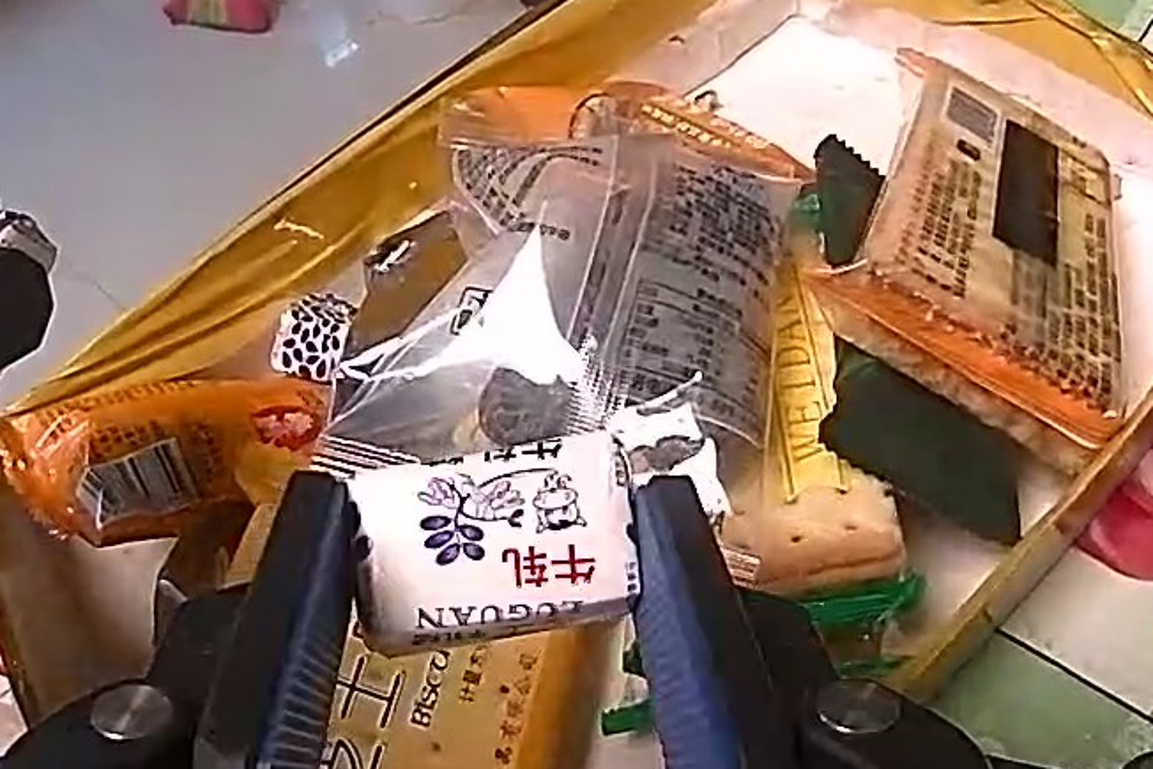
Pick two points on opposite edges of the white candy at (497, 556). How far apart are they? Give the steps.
True span ≈ 2.1 cm
Opposite edges: (481, 456), (511, 637)
Apparent span = √((511 − 481)² + (637 − 456)²) = 183 px
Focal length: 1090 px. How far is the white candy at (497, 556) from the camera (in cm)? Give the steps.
Distance from the camera = focal length × true span ÷ apparent span = 1090 × 2.1 ÷ 183 = 12.5 cm
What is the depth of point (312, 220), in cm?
28.7
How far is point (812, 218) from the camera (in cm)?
23.0
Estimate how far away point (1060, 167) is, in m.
0.230
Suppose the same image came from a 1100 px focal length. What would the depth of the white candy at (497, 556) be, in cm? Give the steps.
Distance from the camera = focal length × true span ÷ apparent span = 1100 × 2.1 ÷ 183 = 12.6 cm
